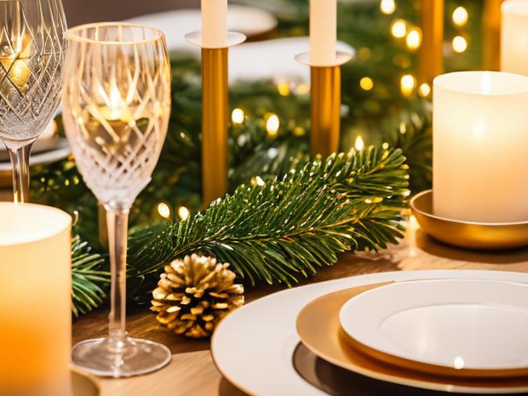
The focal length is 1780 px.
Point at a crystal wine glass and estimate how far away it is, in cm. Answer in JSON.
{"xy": [117, 158], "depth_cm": 109.4}
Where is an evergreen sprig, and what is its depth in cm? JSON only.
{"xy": [285, 220], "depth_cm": 127.6}
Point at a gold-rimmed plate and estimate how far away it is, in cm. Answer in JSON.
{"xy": [361, 364], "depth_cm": 106.0}
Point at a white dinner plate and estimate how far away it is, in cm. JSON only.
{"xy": [479, 327], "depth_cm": 111.1}
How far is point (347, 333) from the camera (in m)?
1.075
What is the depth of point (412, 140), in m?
1.489
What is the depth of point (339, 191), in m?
1.327
